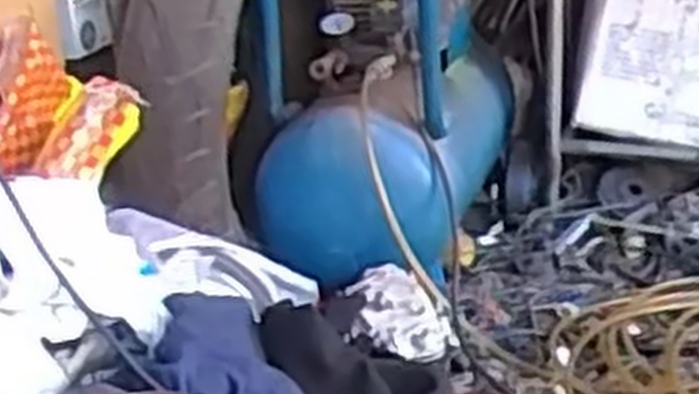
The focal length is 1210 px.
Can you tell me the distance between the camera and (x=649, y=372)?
144.5cm

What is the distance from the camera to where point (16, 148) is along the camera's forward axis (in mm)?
1349

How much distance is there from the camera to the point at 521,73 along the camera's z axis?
2172 millimetres

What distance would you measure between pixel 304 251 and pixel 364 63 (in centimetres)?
25.8

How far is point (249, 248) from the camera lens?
60.51 inches

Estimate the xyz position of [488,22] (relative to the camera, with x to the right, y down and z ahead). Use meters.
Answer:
(0.245, -0.304, 2.150)

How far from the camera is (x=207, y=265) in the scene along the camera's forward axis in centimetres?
129.0

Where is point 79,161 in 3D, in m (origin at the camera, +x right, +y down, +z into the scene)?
(-0.281, -0.036, 1.272)

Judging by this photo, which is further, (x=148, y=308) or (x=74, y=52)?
(x=74, y=52)

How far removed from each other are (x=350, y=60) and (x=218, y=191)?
0.845 feet

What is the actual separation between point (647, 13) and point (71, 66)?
82.7cm

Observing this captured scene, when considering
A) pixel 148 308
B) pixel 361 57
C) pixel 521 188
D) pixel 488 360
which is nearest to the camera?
pixel 148 308

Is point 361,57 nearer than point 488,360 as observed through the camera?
No

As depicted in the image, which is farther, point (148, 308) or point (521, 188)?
point (521, 188)

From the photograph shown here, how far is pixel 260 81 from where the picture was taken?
5.268 feet

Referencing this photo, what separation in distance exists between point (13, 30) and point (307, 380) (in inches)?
20.91

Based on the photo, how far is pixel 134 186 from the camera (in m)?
1.511

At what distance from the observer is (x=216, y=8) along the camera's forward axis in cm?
147.3

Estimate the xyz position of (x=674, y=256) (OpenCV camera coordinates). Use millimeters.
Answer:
(458, 83, 1702)

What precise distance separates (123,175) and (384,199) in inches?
12.78

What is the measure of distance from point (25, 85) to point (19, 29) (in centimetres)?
7.4

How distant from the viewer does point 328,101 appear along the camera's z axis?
1609 mm

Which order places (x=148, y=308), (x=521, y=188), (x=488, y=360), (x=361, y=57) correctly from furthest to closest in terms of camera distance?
1. (x=521, y=188)
2. (x=361, y=57)
3. (x=488, y=360)
4. (x=148, y=308)
